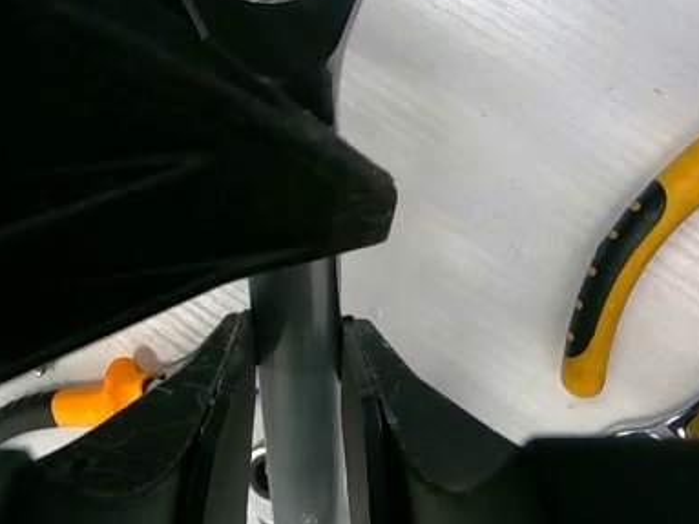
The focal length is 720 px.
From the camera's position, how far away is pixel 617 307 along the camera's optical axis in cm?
19.2

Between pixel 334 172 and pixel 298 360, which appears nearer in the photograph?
pixel 334 172

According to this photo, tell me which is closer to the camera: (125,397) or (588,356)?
(588,356)

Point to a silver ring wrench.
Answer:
(298, 426)

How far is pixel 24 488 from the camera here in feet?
0.11

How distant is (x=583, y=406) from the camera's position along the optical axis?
0.21 m

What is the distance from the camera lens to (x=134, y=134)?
8.5 cm

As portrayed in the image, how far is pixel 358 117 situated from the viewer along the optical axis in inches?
8.33

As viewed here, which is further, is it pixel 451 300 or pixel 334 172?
pixel 451 300

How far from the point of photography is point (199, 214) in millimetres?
99

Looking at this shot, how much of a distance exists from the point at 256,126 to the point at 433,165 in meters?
0.12

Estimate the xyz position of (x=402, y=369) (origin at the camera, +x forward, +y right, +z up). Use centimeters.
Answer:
(10.9, 0.8, -1.6)

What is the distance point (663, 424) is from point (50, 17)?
194 millimetres

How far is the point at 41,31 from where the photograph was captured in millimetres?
69

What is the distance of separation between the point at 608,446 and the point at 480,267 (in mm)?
178

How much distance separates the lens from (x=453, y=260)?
0.21 metres

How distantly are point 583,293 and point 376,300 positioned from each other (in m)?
0.06

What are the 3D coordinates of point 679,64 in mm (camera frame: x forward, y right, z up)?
(191, 86, 52)
